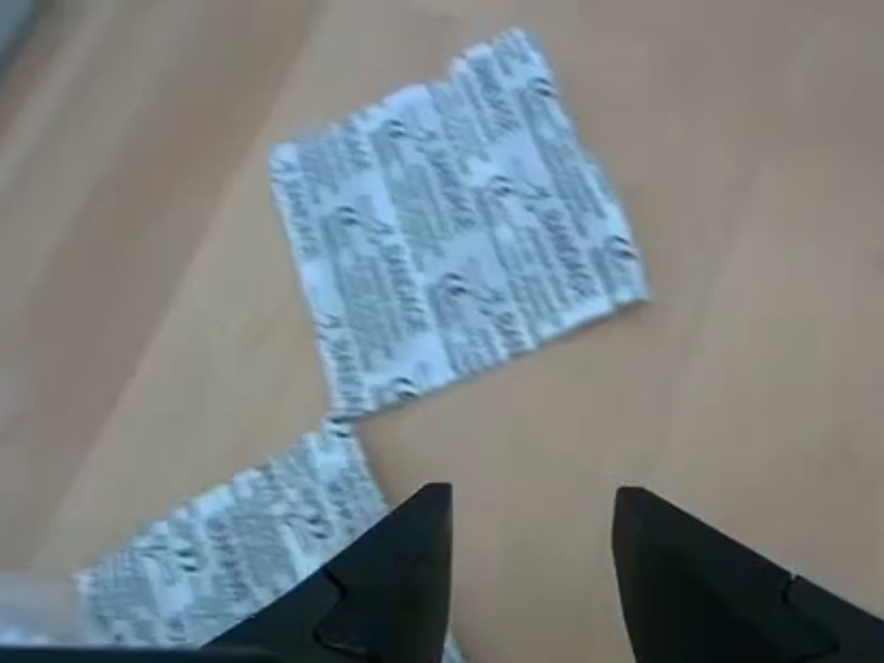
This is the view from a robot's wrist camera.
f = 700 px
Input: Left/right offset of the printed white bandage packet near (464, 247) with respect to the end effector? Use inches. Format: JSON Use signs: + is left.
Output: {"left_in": 0.4}
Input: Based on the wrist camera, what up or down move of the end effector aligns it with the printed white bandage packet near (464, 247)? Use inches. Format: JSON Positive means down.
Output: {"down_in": -1.1}
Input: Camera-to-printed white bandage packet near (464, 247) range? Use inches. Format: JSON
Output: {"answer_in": 7.2}
